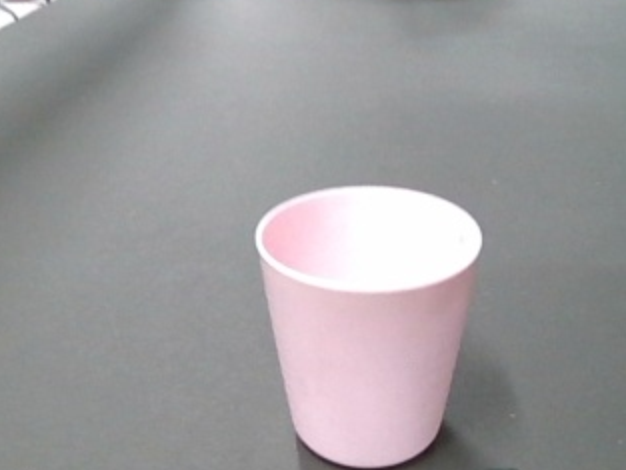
[request] I wonder if the surface at (x=399, y=57) is further away from the camera than the surface at (x=237, y=11).
[reply] No.
[request] Distance of the surface at (x=231, y=151) from the lens?
[reply] Approx. 56.7 cm.
[request] For the surface at (x=559, y=45) and the surface at (x=621, y=425), how much farther from the camera is the first?
[reply] Approx. 54.2 cm.
[request] How far off is the surface at (x=415, y=177) from whoever took this picture?
[reply] Approx. 51.6 cm.
[request] How far into the scene is the surface at (x=505, y=411), counting from the camera?
[reply] Approx. 30.3 cm.
[request] how far is it the surface at (x=621, y=425) to the surface at (x=231, y=151)
[reply] Approx. 35.2 cm.
